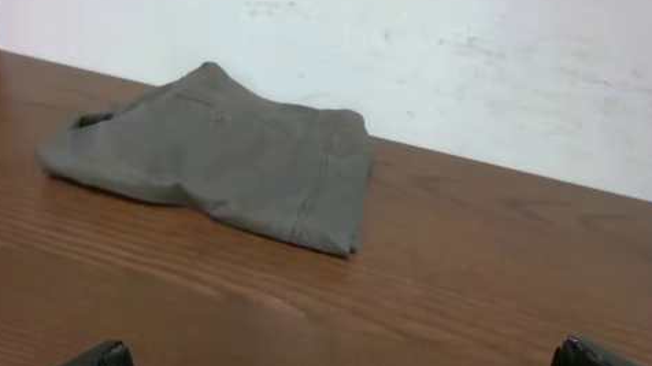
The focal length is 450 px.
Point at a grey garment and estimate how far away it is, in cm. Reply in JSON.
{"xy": [208, 148], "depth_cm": 41.0}
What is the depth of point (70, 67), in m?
0.60
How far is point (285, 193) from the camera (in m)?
0.40
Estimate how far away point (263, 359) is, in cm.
28.3
